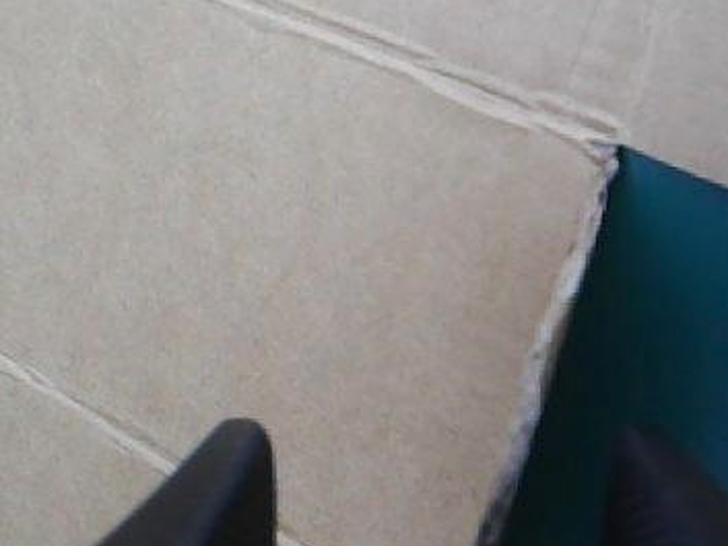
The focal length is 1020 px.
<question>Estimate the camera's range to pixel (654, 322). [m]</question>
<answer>Pixel (654, 322) sits about 0.158 meters away.</answer>
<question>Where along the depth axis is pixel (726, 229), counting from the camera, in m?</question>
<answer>The camera is 0.149 meters from pixel (726, 229).</answer>
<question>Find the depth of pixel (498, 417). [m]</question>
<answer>It's about 0.176 meters away.</answer>
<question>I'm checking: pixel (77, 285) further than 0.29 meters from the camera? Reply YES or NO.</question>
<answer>NO.</answer>
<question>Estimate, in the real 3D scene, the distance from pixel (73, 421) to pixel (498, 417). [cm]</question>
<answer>Looks like 10.7 centimeters.</answer>
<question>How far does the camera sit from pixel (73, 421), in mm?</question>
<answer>Close to 236 millimeters.</answer>
